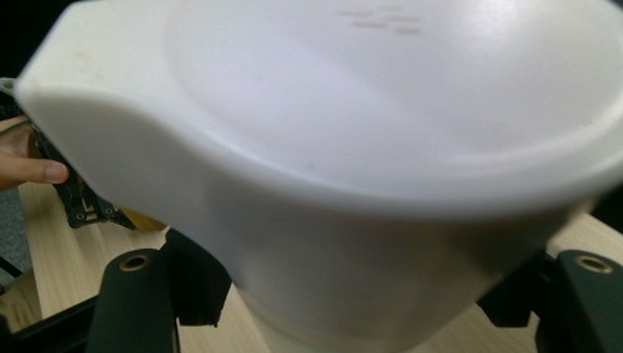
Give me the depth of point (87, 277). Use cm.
30.8 cm
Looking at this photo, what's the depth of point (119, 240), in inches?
13.1 in
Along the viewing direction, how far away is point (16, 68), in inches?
13.3 in
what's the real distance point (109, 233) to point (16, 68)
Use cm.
20.1 cm
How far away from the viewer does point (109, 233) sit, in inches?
13.3 in
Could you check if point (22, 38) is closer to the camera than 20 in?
yes
